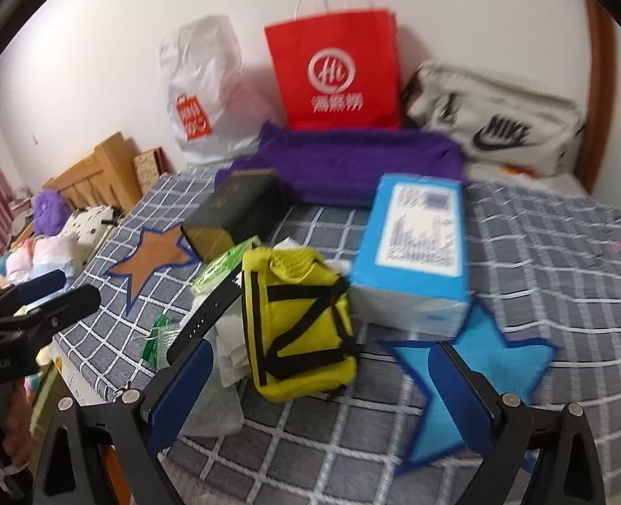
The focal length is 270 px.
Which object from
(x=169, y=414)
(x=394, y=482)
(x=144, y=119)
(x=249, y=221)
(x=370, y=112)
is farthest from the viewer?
(x=144, y=119)

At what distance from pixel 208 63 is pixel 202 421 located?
535 mm

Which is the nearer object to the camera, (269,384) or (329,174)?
(269,384)

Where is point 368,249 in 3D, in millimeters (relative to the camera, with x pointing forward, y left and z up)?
(208, -46, 2)

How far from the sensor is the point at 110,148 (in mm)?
712

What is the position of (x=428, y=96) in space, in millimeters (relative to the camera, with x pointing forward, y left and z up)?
(387, -209, 285)

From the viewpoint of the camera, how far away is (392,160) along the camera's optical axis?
0.416 m

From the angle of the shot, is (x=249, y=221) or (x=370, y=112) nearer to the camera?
(x=249, y=221)

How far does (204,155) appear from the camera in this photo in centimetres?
53.8

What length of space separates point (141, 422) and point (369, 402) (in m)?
0.161

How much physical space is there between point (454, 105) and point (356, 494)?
0.531 meters

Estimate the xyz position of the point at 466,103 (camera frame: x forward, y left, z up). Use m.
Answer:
(0.346, -0.261, 0.259)

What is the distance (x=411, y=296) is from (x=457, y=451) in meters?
0.121

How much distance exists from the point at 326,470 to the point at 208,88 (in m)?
0.564

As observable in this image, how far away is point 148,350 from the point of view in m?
0.225

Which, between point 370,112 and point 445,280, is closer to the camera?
point 445,280

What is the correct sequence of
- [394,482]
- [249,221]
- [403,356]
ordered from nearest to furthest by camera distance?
1. [394,482]
2. [403,356]
3. [249,221]

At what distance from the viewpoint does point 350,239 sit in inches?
11.83

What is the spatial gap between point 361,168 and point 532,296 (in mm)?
311

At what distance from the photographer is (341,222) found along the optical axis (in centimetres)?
32.3

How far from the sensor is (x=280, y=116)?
52.4cm

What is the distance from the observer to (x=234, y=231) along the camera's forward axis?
0.873ft

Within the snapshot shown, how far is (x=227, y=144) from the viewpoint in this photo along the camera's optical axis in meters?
0.500
